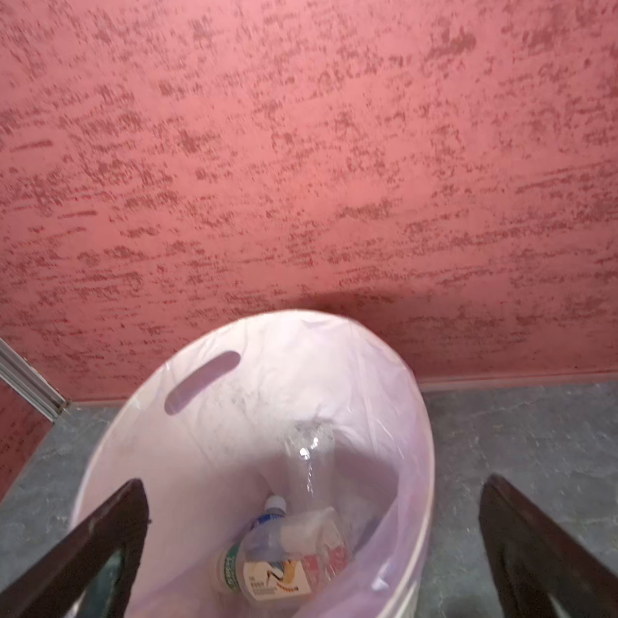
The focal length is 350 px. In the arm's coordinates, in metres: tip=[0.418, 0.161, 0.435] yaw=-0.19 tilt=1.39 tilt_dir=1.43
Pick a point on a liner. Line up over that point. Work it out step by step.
Liner: pixel (248, 407)
Where the gripper would land: below the picture
Offset right in the picture: about -0.127 m
Offset up in the picture: about 0.212 m
Picture right, in the arm's axes = (cos(yaw), sin(yaw)) = (cos(-0.19), sin(-0.19)) = (0.982, -0.189)
Picture up, in the arm's axes = (-sin(yaw), cos(yaw)) = (0.189, 0.982)
Move = offset right * picture right + offset up * picture up = -0.127 * (0.982, -0.189) + 0.212 * (0.189, 0.982) = (-0.085, 0.232) m
Target = tip + move = (0.418, 0.161) + (-0.085, 0.232) = (0.333, 0.393) m
Distance to move = sqrt((-0.085)^2 + 0.232^2) = 0.247 m
Lined up to begin with (within 0.02 m)? 0.247 >= 0.02, so no
